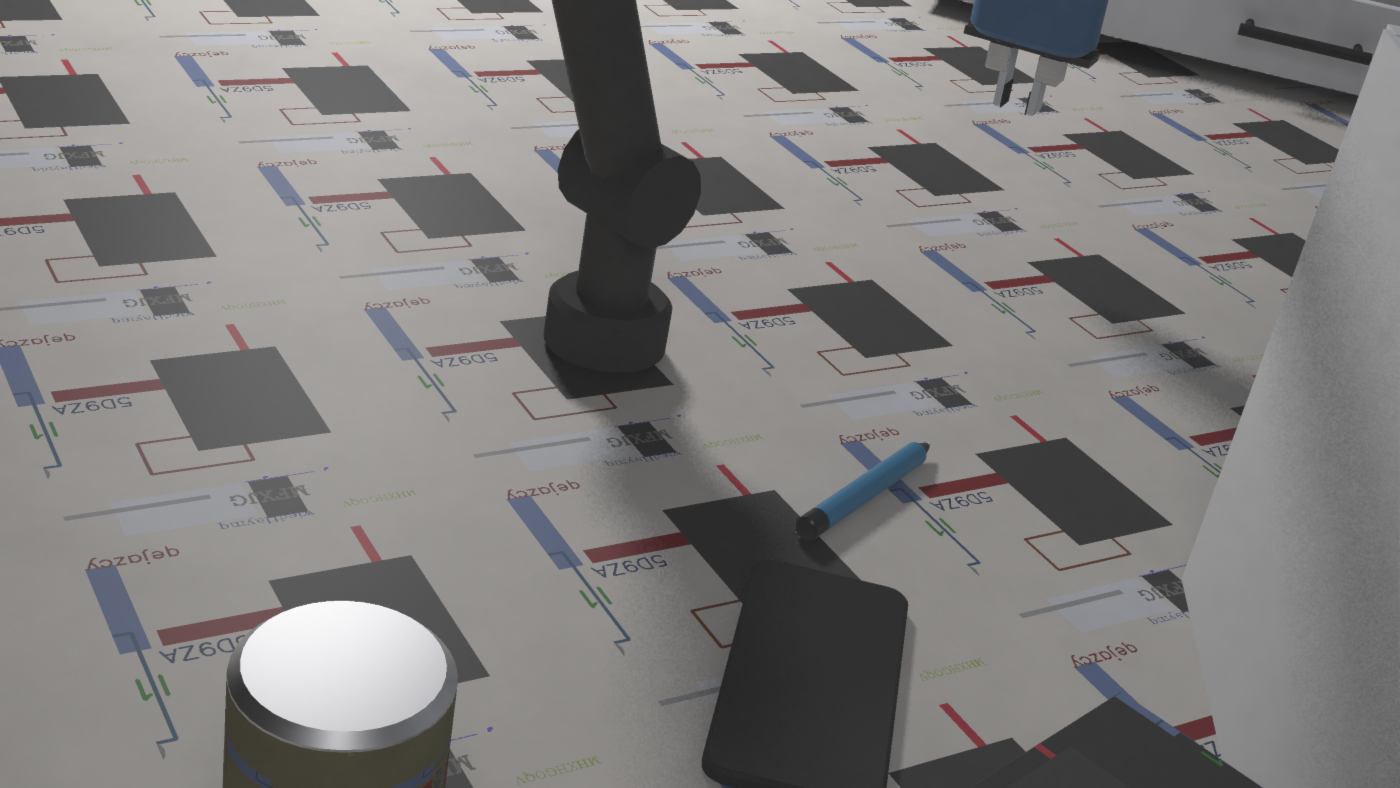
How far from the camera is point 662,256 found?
113.3cm

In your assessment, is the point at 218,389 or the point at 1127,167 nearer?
the point at 218,389

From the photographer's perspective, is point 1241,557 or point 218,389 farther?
point 218,389

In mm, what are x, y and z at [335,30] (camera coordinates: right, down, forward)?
(-291, -290, 1398)

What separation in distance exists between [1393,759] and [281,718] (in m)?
0.370

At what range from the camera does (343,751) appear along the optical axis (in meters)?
0.541

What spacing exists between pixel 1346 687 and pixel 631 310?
1.515ft

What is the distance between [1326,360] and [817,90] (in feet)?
2.539

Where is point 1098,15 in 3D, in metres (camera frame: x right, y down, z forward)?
(0.260, -0.247, 1.140)

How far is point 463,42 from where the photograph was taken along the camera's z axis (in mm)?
1422

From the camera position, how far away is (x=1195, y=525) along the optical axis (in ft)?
3.114

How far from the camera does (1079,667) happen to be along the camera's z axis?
2.690 ft

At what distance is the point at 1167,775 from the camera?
64.4 centimetres

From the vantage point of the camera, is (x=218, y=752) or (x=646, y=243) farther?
(x=646, y=243)

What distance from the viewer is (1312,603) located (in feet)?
2.307

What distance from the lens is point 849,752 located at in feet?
2.389

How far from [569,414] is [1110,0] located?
0.935 meters

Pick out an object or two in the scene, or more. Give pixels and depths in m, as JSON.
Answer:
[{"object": "phone", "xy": [808, 683], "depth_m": 0.763}]
